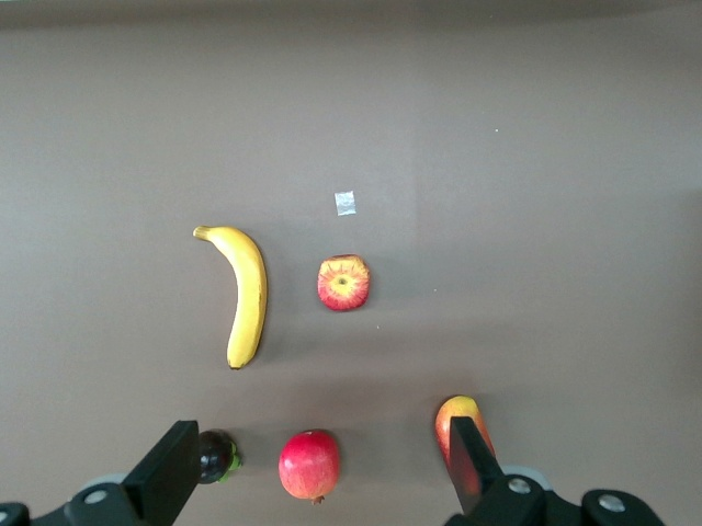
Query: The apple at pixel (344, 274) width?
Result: About 5.9 cm across.
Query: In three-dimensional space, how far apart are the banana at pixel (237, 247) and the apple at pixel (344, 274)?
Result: That's roughly 14.5 cm.
